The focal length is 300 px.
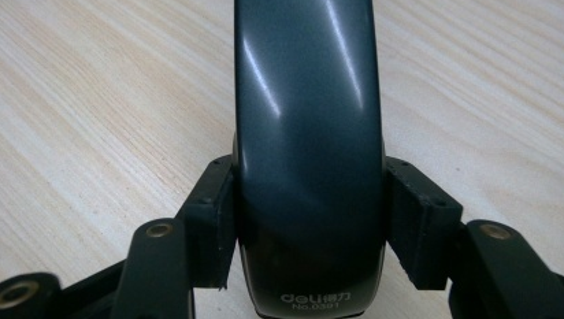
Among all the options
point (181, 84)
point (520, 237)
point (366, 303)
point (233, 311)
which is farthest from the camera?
point (181, 84)

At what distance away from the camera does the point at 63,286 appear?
0.136m

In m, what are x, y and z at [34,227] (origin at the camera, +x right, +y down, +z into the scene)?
(-0.120, 0.033, 0.142)

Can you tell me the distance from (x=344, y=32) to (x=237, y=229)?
0.213ft

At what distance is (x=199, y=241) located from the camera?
0.235 feet

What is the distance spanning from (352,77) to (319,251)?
4.9cm

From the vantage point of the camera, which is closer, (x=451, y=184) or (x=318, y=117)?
(x=318, y=117)

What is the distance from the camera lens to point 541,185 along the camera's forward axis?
0.452 feet

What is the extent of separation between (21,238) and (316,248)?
148 mm

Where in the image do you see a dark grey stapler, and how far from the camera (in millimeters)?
[307, 154], 82 millimeters

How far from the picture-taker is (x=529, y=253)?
6.0 centimetres

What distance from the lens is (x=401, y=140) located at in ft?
0.474

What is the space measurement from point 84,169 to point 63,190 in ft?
0.047

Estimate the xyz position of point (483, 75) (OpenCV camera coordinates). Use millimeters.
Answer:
(102, -42, 150)

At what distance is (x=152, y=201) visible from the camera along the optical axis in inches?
5.61

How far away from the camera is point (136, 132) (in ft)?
0.494

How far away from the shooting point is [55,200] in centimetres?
14.5

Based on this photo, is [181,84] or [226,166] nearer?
[226,166]
